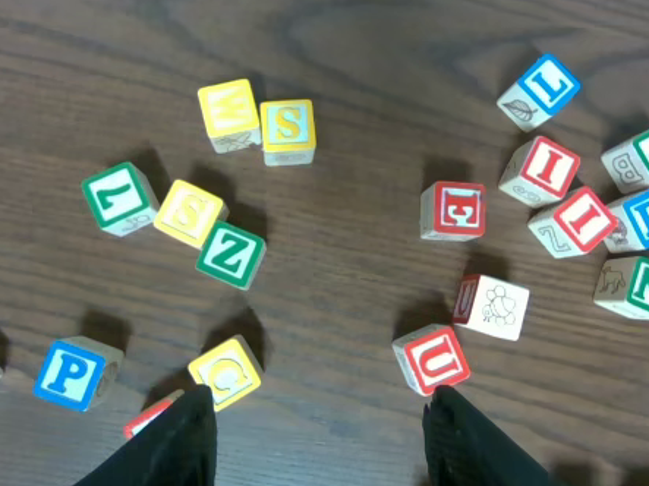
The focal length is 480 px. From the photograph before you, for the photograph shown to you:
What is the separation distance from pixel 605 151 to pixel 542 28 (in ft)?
0.309

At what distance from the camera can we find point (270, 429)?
0.280 m

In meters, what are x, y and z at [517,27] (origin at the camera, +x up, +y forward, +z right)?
(0.147, 0.324, 0.132)

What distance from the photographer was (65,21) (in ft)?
0.986

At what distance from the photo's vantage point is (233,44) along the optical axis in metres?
0.307

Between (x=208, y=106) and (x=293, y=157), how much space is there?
5.6cm

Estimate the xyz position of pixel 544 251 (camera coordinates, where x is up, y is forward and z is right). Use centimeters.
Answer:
(-0.5, 30.6, 14.1)

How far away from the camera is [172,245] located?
11.34 inches

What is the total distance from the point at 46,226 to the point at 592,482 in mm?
368

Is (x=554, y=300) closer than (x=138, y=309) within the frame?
No

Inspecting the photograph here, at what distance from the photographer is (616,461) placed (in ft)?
0.963

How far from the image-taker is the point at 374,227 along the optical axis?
0.983 ft

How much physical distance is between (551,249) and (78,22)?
0.334 m

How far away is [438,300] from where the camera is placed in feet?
0.974

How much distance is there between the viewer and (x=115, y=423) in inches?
10.75

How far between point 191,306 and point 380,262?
0.387 feet

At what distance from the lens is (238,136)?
276mm

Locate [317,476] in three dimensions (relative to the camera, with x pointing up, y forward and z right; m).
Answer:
(-0.138, 0.279, -0.004)

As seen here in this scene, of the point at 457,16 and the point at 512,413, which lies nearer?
the point at 512,413

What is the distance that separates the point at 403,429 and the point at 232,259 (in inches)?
5.69

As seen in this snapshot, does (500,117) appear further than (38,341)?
Yes
